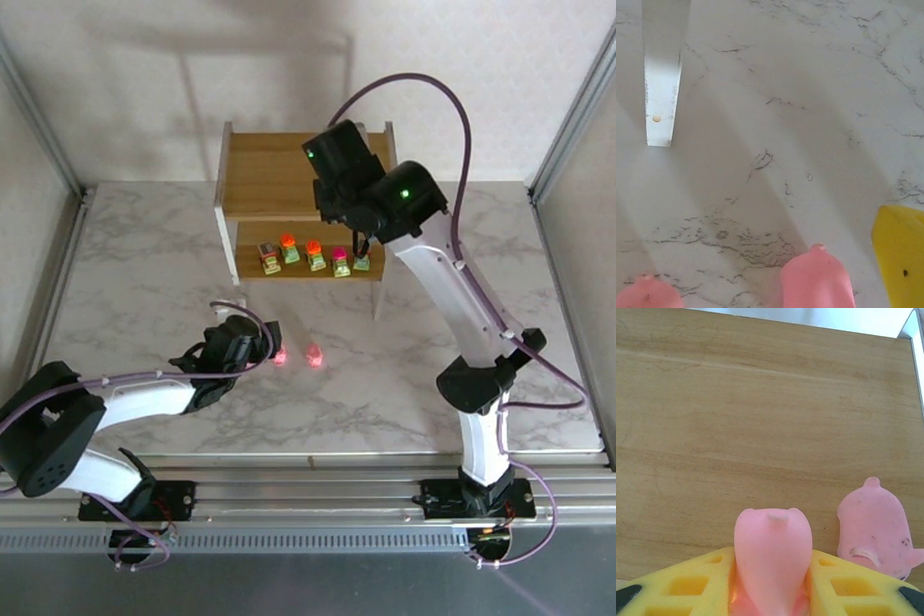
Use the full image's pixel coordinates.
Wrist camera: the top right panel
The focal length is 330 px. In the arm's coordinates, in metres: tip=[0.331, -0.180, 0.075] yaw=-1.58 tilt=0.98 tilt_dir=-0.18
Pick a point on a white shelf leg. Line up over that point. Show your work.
White shelf leg: at (666, 29)
Where the gripper would land: (696, 241)
Error right in the picture ≈ -0.025 m
Error up in the picture ≈ 0.045 m
Picture right, in the arm's axes = (cos(yaw), sin(yaw)) = (cos(-1.58), sin(-1.58)) = (-0.009, -1.000)
Picture up, in the arm's axes = (-sin(yaw), cos(yaw)) = (1.000, -0.009)
Move = error right × picture right + error up × picture up = -0.025 × (-0.009, -1.000) + 0.045 × (1.000, -0.009) = (0.045, 0.025) m
Target = tip + move = (0.331, -0.180) + (0.045, 0.025) = (0.376, -0.155) m
Length of the move = √(0.045² + 0.025²) = 0.051 m
Already lined up (within 0.02 m)? 0.051 ≥ 0.02, so no
